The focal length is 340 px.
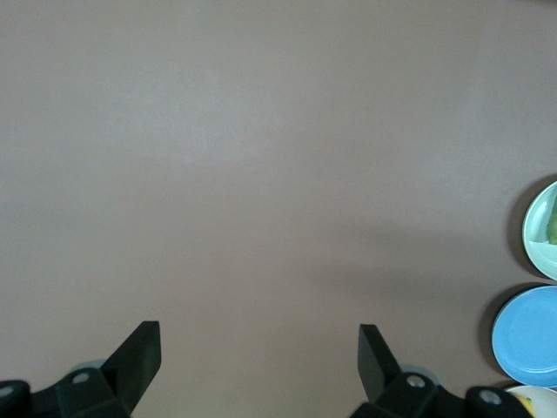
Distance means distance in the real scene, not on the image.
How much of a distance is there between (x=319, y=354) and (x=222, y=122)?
48.2 centimetres

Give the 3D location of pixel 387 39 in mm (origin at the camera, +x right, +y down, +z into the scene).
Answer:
(186, -302, 584)

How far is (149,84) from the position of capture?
610 millimetres

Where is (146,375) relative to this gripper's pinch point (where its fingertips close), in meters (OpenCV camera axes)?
(-0.044, 0.004, -0.028)

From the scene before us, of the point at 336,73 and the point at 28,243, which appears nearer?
the point at 336,73

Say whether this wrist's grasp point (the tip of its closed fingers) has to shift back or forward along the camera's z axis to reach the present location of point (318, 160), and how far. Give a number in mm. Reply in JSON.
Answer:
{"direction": "forward", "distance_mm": 450}

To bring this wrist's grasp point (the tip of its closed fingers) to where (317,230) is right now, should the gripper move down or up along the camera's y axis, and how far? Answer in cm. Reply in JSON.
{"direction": "up", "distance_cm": 3.0}

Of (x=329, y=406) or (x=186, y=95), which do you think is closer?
(x=186, y=95)

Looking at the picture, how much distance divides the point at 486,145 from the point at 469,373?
43.6cm

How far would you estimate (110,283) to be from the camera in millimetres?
660

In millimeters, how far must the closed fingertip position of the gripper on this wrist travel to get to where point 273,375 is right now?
569

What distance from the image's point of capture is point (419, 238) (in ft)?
2.049

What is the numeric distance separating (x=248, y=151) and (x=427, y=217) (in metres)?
0.351

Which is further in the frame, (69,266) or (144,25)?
(69,266)

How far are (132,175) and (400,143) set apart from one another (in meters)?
0.498

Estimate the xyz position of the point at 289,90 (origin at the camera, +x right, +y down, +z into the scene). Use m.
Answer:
(0.015, -0.219, 0.601)

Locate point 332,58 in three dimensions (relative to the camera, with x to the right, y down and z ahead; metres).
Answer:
(0.089, -0.271, 0.592)

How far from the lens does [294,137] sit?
611 mm

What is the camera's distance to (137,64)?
0.606 metres

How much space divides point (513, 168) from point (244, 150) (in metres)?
0.488

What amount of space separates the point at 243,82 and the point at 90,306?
1.731 feet

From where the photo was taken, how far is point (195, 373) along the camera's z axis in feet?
2.218

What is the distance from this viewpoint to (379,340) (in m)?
0.132

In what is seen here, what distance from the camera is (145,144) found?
62.3cm

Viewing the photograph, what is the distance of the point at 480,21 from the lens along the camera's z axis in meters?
0.574
